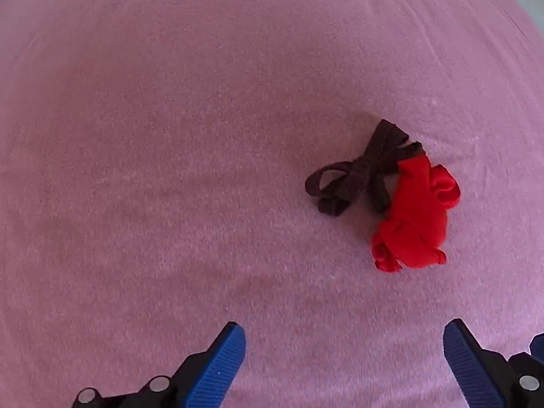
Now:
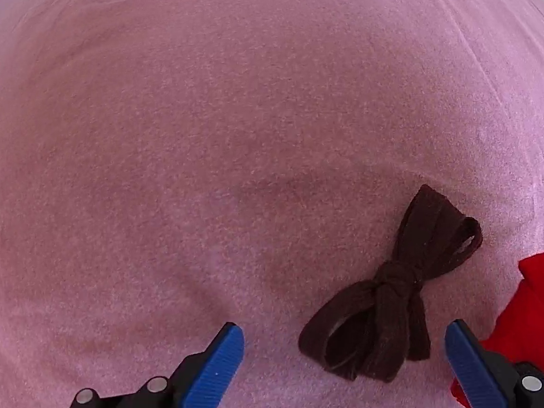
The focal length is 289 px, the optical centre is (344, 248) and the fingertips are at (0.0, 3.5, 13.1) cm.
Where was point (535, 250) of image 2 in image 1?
[475, 176]
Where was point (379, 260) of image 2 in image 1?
[356, 156]
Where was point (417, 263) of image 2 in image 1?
[378, 156]
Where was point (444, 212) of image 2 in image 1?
[394, 130]
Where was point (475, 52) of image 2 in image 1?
[438, 53]
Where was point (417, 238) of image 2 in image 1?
[378, 141]
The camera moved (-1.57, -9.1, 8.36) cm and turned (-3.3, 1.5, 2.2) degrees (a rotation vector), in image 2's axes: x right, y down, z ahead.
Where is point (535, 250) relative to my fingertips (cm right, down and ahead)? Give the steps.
In image 1: (475, 176)
Lens distortion: too large to triangulate
Estimated depth ≈ 17.0 cm
Right of the camera ≈ 13.3 cm
Down from the camera ≈ 0.1 cm
Offset = (right, down, depth) − fingertips = (13.3, 0.1, 17.0) − (0.0, 3.5, 13.1) = (13.3, -3.4, 3.9) cm
Between the fingers? no
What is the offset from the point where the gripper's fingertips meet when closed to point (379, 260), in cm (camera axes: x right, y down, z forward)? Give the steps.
In image 1: (356, 156)
Lens distortion: small
With the camera's turn undone = (356, 156) rotated by (3.3, -1.5, -2.2) degrees = (345, 137)
Shift in y = 137 − 260 = -123 px
Pixels from centre = 137 − 248 = -111 px
Depth = (focal length × move down − pixels from centre × move ahead) ÷ shift = (289 × (-9.1) − (-111) × 8.36) ÷ (-123) = (-2629.9 − (-927.96)) ÷ (-123) = -1701.94 ÷ (-123) = 13.8 cm
Right of the camera = (x − centre x) × depth ÷ focal length = (379 − 344) × 13.8 ÷ 289 = 1.7 cm
Down from the camera = (y − centre y) × depth ÷ focal length = (260 − 248) × 13.8 ÷ 289 = 0.6 cm
Offset = (right, down, depth) − fingertips = (1.7, 0.6, 13.8) − (0.0, 3.5, 13.1) = (1.7, -2.9, 0.7) cm
Between the fingers? no
